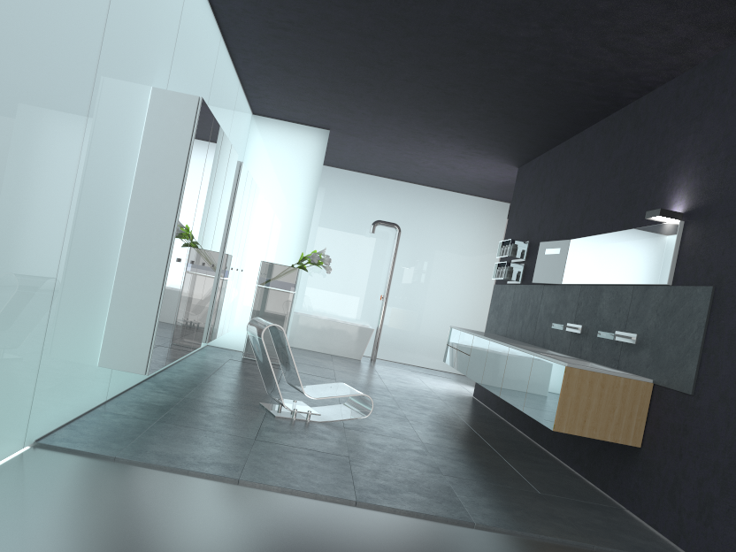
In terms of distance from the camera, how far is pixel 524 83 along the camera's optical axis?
8.28 metres

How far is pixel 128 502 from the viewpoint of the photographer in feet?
13.6

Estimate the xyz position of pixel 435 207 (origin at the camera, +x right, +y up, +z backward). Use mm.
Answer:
(1426, 1444, -16627)

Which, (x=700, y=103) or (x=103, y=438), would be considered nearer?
(x=103, y=438)

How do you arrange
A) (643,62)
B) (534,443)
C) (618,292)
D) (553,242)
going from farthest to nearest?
(553,242), (534,443), (618,292), (643,62)

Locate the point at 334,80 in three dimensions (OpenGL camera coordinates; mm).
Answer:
(-404, 2379, -9592)

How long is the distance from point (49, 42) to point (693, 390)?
4.77m

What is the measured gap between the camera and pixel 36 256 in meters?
4.33

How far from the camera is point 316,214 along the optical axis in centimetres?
1646

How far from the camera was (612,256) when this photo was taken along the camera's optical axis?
7767 mm

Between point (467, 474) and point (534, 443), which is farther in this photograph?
point (534, 443)

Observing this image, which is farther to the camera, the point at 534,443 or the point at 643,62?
the point at 534,443

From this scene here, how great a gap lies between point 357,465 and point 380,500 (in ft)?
2.95

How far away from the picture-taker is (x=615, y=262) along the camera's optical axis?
7.66 metres

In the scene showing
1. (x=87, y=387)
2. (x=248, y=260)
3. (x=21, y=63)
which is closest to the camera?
(x=21, y=63)

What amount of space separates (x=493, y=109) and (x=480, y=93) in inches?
24.6

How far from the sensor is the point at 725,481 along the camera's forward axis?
5064mm

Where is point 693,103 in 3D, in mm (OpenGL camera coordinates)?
(2756, 1465, -6747)

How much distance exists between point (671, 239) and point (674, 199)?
0.41 meters

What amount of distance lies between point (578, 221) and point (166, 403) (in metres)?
5.11

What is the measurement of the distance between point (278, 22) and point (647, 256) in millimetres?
4182

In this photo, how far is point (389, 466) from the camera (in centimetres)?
623

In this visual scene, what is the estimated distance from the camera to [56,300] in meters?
4.79
